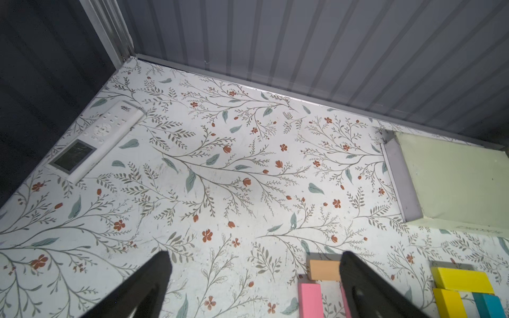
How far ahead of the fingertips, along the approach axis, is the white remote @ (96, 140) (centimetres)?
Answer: 21.7
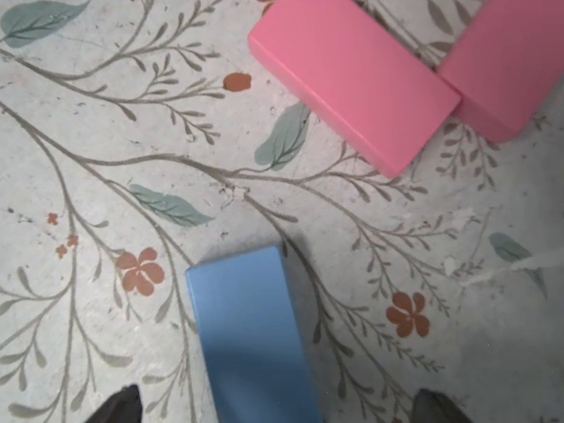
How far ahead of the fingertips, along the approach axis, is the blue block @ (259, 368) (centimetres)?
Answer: 1.6
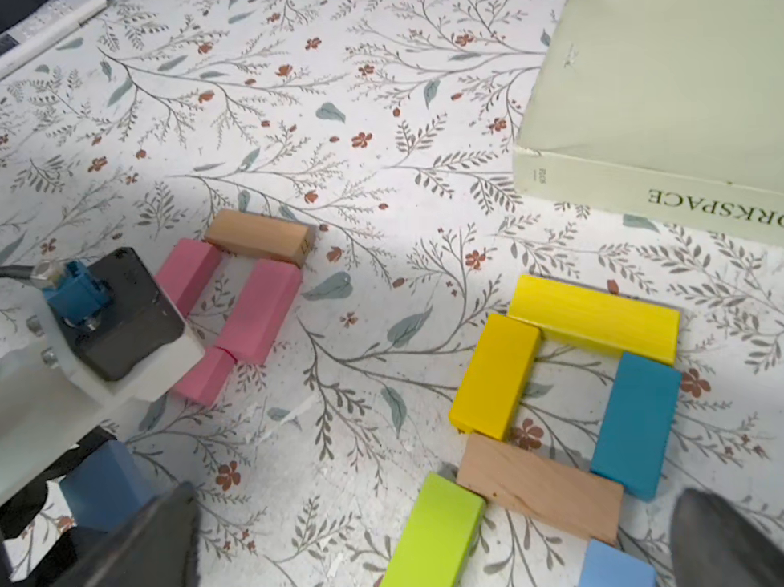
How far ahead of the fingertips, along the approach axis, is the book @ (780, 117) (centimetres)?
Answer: 25.1
